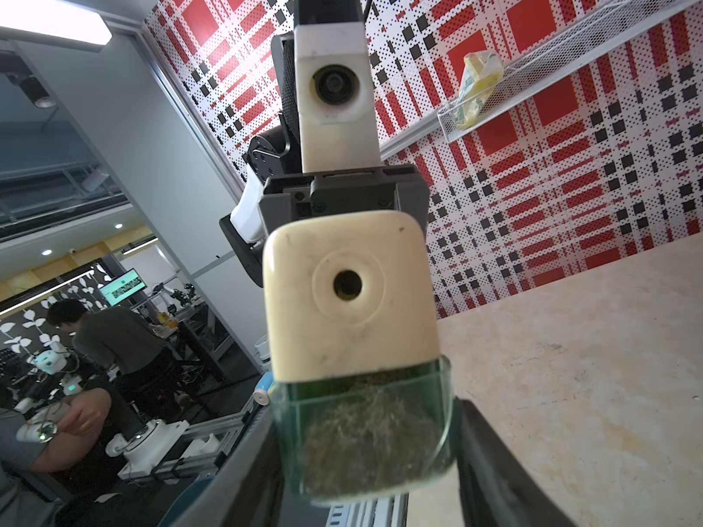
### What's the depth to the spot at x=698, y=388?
The z-distance from the camera to the spot at x=698, y=388 is 0.350 meters.

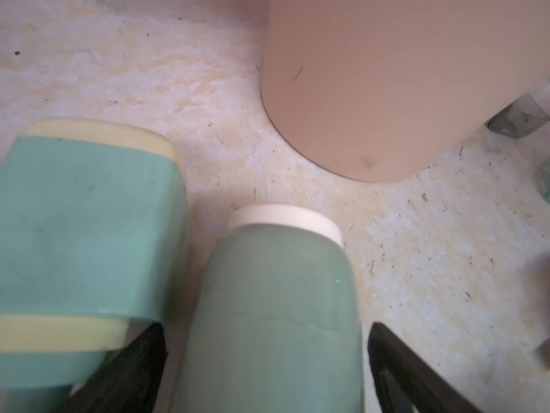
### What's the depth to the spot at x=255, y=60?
The z-distance from the camera to the spot at x=255, y=60 is 0.250 meters.

